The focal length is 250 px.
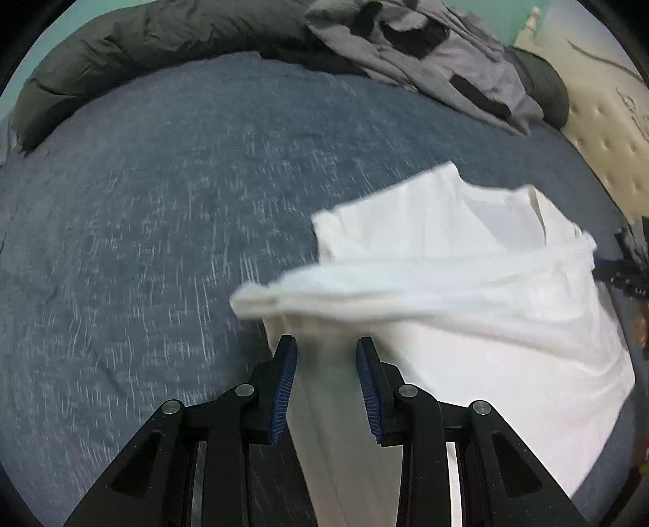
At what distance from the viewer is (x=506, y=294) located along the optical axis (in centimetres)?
15.2

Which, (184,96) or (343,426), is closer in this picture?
(343,426)

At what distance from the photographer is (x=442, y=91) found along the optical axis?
336 millimetres

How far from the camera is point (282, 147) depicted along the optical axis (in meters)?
0.199

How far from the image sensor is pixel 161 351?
110 mm

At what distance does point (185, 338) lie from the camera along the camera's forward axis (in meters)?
0.117

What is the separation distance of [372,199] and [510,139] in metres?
0.450

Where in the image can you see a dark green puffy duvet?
(121,53)

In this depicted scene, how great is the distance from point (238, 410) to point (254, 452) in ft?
0.186

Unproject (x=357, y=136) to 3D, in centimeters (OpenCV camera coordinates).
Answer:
(3.4, -14.4, 23.0)

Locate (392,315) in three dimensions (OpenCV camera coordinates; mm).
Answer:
(36, 23, 131)

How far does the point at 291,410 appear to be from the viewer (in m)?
0.110

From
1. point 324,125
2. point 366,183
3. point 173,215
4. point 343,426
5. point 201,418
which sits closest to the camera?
point 201,418

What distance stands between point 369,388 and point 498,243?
18.4 cm

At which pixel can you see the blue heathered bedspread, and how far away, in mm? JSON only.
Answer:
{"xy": [162, 202], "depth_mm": 155}

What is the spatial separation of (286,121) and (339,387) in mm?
246

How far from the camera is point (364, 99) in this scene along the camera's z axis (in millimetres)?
288

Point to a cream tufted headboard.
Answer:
(604,129)

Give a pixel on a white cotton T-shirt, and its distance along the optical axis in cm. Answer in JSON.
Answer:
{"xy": [466, 292], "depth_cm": 14.5}

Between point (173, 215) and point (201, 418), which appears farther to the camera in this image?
point (173, 215)

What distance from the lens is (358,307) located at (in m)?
0.128
